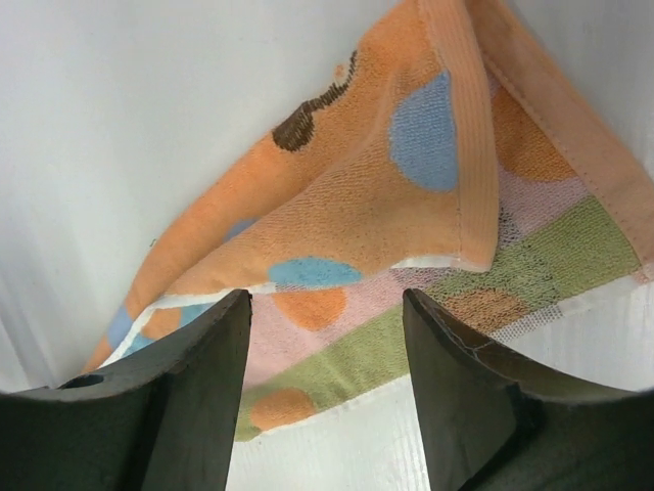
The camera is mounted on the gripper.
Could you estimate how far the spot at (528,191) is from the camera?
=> 16.5 cm
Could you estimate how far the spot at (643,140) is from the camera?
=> 14.6 cm
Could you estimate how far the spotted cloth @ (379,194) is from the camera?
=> 18.0 cm
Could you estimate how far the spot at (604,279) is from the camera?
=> 16.4 cm
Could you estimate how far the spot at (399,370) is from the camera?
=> 22.3 cm
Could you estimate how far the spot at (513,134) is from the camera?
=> 16.1 cm
